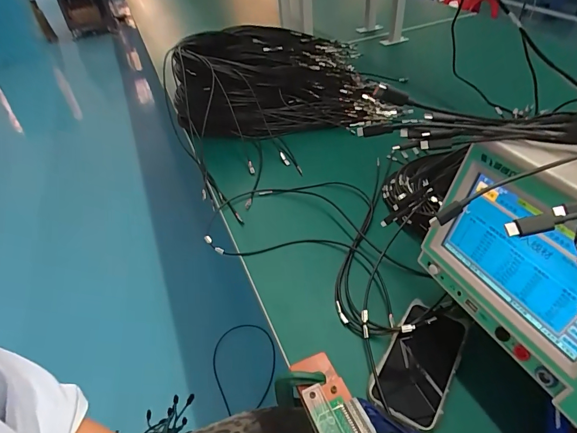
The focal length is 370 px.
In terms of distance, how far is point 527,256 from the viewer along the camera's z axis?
0.333 metres

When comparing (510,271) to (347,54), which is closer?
(510,271)

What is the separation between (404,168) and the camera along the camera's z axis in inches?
26.87

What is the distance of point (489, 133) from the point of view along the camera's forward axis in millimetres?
334

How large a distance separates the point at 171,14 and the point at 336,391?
2212mm

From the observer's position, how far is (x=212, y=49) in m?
0.912

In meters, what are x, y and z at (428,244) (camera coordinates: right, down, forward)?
(0.161, 0.032, 0.424)

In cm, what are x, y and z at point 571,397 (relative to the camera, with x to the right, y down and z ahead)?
(23.4, 14.9, 30.6)

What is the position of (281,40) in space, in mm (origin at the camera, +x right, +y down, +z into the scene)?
(-20, -478, 1008)

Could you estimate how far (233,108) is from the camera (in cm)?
80.1

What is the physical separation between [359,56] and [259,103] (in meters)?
0.497

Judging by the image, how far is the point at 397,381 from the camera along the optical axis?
2.168ft

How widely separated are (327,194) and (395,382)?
1.177 ft

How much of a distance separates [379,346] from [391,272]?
109 mm

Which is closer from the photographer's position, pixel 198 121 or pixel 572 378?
pixel 572 378

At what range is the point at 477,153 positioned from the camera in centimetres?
35.1

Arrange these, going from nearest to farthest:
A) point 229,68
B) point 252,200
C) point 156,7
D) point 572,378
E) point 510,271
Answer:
point 572,378 < point 510,271 < point 252,200 < point 229,68 < point 156,7

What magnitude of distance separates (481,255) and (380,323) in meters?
0.160

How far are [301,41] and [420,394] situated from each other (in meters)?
0.909

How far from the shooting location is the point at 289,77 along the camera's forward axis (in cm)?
84.0

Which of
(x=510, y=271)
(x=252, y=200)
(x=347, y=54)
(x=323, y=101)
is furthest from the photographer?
(x=347, y=54)

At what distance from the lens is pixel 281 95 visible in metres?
0.828

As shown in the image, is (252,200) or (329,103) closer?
(252,200)
